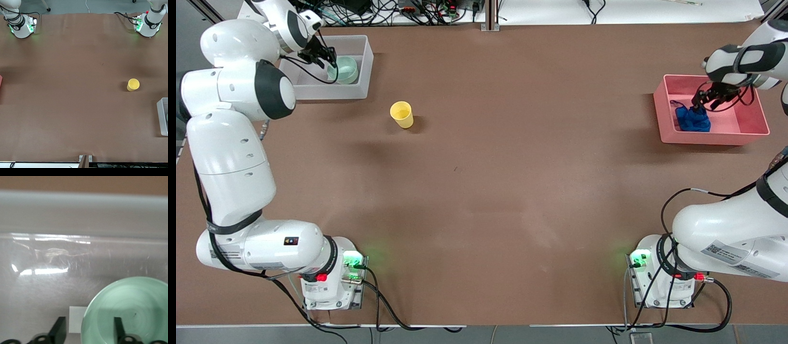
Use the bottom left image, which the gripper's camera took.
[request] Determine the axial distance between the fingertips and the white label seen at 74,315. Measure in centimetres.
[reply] 4.6 cm
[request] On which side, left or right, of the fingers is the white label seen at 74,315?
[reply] Left
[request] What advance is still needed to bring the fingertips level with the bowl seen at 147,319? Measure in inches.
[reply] 1.8 in
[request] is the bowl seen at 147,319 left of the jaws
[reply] No
